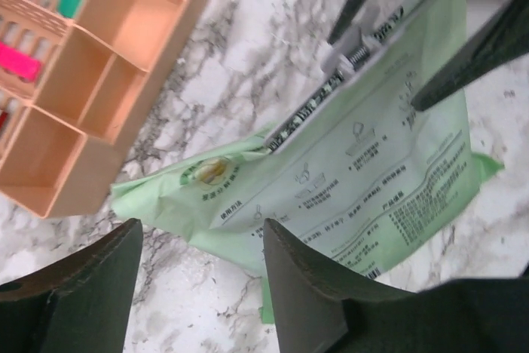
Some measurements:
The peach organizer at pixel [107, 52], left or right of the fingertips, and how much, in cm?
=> left by 9.8
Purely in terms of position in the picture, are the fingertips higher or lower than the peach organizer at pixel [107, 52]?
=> lower
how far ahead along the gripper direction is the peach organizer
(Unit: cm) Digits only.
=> 22.0
